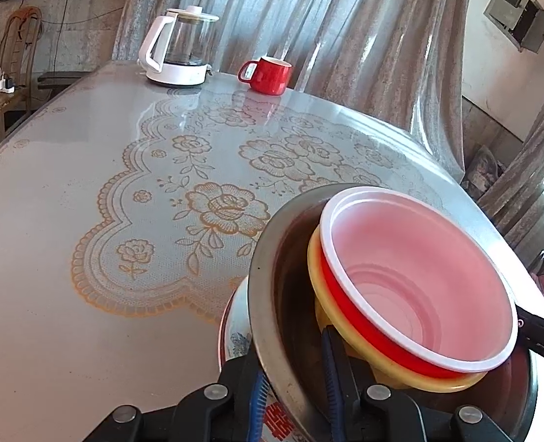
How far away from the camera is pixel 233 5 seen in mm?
1416

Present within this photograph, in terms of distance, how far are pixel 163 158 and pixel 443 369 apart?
0.362 meters

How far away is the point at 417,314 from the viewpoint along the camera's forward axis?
15.6 centimetres

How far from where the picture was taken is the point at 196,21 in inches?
20.01

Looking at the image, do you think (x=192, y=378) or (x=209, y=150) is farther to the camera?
(x=209, y=150)

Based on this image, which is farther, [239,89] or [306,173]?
[239,89]

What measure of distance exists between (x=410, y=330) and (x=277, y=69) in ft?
2.207

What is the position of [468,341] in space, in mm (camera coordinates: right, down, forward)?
(103, 61, 126)

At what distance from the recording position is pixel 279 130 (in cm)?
54.0

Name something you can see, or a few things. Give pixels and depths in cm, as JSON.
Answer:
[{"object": "yellow bowl", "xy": [323, 304], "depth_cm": 10.6}, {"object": "red bowl", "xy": [372, 332], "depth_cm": 9.3}, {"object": "steel bowl", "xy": [269, 304], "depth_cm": 10.5}]

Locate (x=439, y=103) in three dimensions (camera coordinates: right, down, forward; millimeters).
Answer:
(1108, -832, 1720)

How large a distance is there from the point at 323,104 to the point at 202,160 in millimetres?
536

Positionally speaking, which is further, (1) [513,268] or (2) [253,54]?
(2) [253,54]

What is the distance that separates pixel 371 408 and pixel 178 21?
0.655 metres

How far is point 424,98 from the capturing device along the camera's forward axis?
167.5 centimetres

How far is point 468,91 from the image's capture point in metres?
2.002

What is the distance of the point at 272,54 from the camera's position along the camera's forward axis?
1678mm

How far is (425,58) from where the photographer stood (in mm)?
1493
